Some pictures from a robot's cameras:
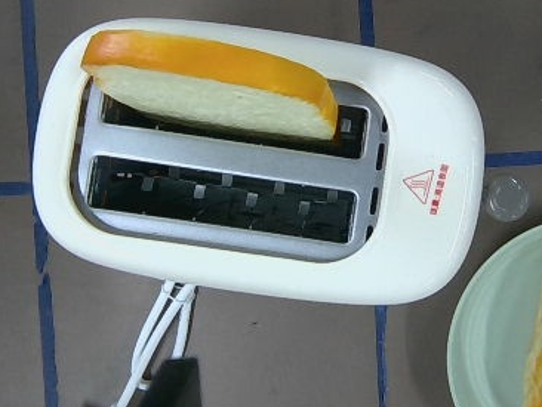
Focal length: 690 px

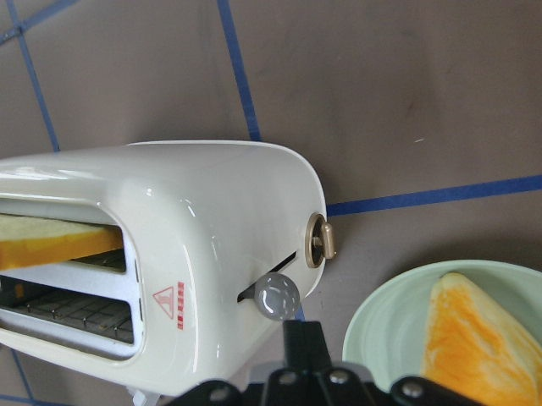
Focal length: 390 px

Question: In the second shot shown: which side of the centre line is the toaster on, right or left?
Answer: left

